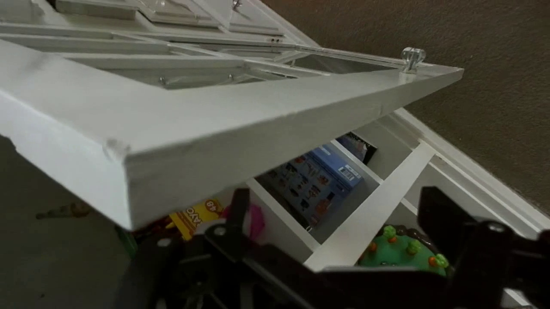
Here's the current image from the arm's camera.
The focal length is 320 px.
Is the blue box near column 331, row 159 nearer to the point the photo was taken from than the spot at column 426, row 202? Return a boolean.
false
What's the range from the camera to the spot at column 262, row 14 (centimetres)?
That's 104.4 centimetres.
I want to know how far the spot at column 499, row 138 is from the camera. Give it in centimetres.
About 83.8 centimetres from the camera.
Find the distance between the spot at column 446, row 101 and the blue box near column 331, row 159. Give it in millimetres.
Best guess: 471 millimetres.
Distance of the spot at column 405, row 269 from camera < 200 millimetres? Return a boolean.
true
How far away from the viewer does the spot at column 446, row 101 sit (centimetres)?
That's 88.9 centimetres.
